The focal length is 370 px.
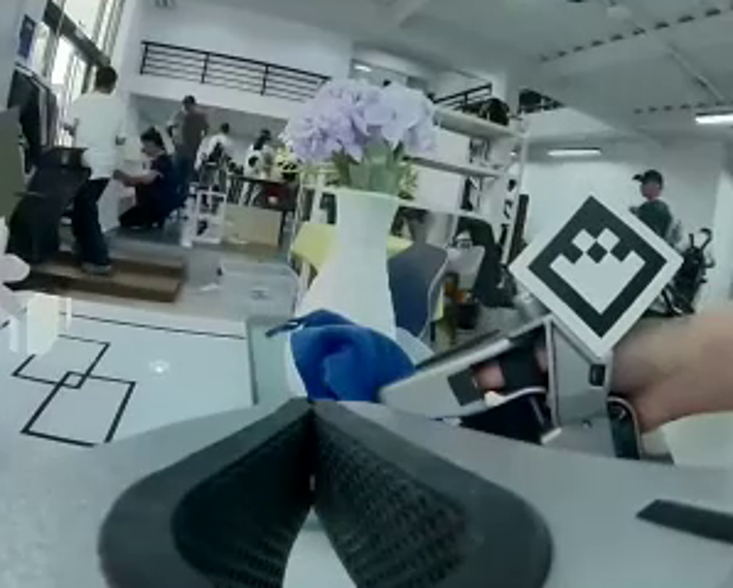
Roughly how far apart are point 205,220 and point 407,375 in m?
3.926

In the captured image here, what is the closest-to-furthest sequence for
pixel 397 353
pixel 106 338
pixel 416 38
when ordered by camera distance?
pixel 397 353
pixel 106 338
pixel 416 38

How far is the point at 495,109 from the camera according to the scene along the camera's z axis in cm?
346.4

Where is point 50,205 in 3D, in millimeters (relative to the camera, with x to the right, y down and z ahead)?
(-1851, -454, 1671)

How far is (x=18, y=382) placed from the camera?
247 mm

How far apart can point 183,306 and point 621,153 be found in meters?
6.024

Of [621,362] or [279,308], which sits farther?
[279,308]

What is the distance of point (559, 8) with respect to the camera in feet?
8.072

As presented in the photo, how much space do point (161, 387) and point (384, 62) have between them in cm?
533.6

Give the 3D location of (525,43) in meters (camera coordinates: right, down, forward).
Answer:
(1.746, -2.505, 3.218)

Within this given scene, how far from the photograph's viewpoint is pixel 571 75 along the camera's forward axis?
11.253 ft

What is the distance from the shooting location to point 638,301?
17.0 cm

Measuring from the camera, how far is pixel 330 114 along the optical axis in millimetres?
266

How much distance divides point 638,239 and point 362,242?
0.209 m

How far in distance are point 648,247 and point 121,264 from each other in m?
3.159

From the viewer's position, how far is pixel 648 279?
0.554ft

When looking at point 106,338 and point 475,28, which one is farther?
point 475,28

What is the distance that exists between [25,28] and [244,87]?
9.025 ft

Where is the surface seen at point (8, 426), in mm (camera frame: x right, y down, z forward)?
(-258, 114, 202)

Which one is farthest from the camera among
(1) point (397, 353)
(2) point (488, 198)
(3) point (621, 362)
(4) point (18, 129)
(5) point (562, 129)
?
(5) point (562, 129)

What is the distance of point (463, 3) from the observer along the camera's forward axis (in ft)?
8.768

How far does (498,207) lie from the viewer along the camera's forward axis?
3.877 metres
